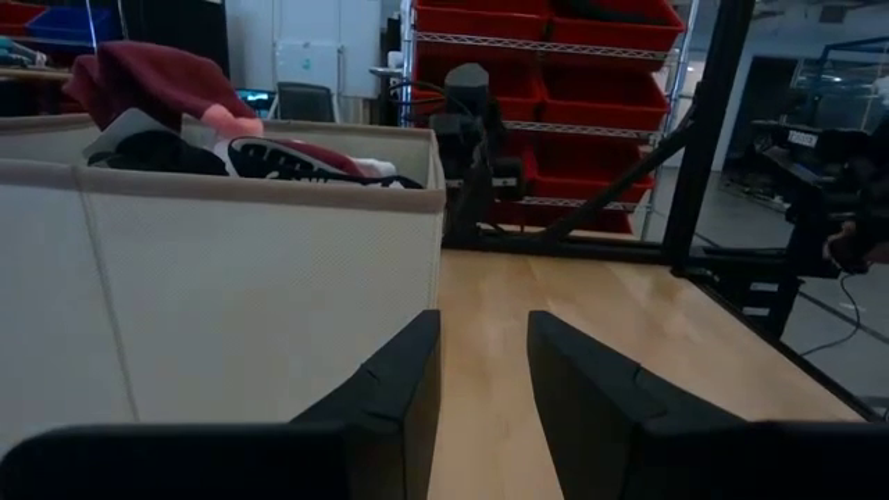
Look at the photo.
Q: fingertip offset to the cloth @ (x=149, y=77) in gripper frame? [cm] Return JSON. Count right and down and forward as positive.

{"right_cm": -18.9, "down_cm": -6.5, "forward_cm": 18.9}

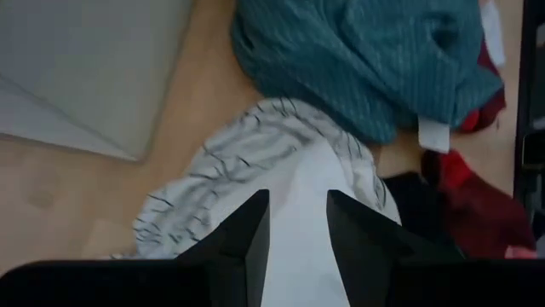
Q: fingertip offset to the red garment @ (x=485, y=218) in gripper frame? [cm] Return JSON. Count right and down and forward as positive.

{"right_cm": 18.7, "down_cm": 8.6, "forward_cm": 12.4}

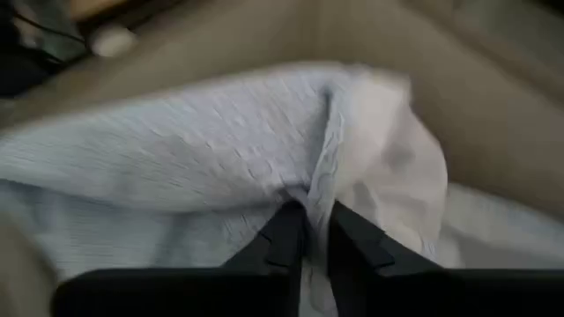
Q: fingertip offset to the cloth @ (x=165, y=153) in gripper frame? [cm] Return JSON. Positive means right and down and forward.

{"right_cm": -5.8, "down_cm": -1.8, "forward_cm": 1.1}

